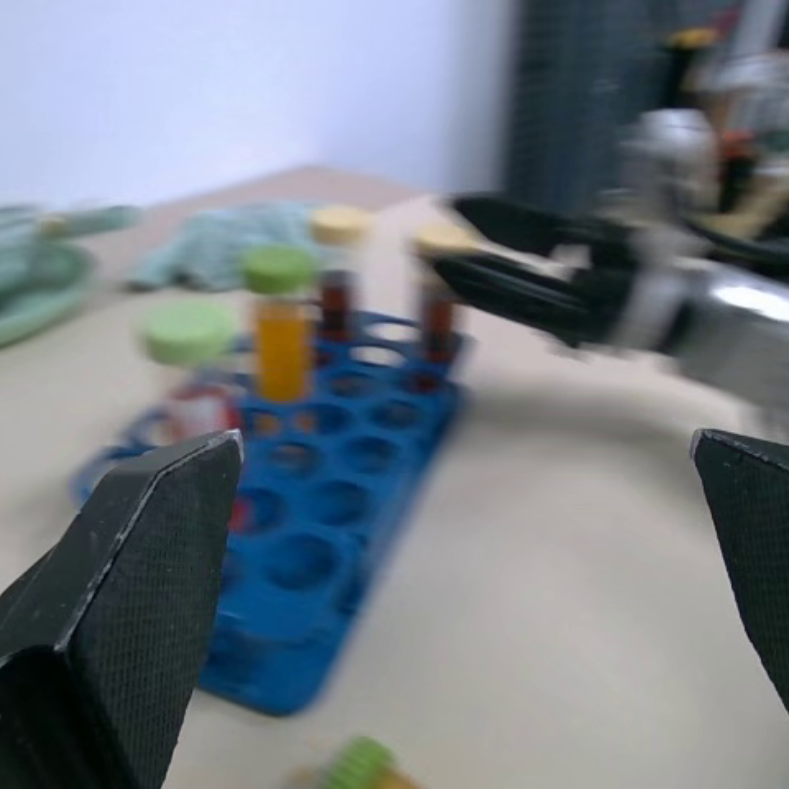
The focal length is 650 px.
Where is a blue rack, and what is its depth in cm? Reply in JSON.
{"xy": [337, 461], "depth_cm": 29.9}
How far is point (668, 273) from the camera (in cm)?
31.6
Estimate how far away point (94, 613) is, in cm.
5.9
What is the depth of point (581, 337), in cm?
33.9
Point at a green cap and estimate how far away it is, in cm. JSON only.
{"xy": [275, 270], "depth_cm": 29.7}
